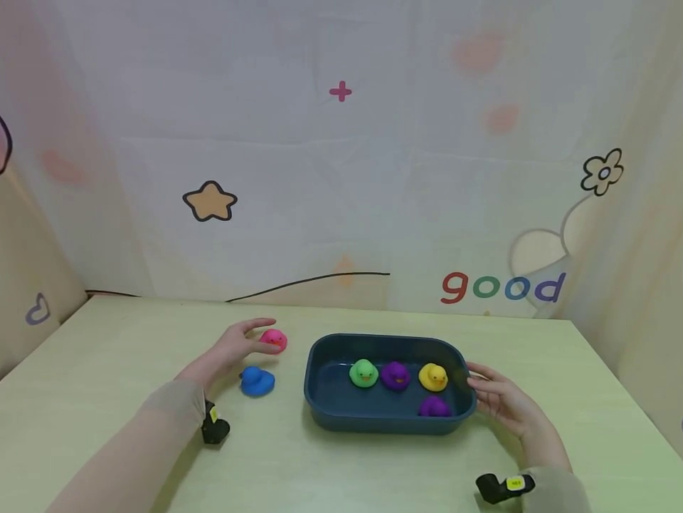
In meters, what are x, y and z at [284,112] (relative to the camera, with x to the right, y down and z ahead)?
(-0.092, -0.261, 0.604)

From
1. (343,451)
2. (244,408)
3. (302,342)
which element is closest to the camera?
(343,451)

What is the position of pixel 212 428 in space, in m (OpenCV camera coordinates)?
(-0.169, 0.251, 0.489)

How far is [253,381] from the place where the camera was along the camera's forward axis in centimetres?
56.7

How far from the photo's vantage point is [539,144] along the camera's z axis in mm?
611

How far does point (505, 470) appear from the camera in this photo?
0.47 meters

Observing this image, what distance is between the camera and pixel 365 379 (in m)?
0.57

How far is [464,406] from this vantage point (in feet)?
1.84

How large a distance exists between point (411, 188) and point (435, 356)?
338 millimetres

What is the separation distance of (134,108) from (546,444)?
0.80 metres

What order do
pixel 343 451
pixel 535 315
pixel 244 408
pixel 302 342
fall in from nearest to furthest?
pixel 343 451, pixel 244 408, pixel 302 342, pixel 535 315

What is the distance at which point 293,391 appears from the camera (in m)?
0.58

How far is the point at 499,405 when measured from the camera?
1.695 ft

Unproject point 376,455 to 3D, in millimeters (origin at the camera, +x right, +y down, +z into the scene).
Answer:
(47, 297, 487)

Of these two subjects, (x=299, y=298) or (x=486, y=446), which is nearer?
(x=486, y=446)

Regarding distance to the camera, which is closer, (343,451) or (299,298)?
(343,451)

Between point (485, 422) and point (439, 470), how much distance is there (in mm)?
116

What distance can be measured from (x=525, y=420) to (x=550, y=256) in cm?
37.8

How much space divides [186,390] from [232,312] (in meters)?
0.30

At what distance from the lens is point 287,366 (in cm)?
62.5

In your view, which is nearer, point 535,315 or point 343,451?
point 343,451

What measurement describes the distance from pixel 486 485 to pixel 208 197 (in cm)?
62.5

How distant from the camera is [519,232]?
0.69m
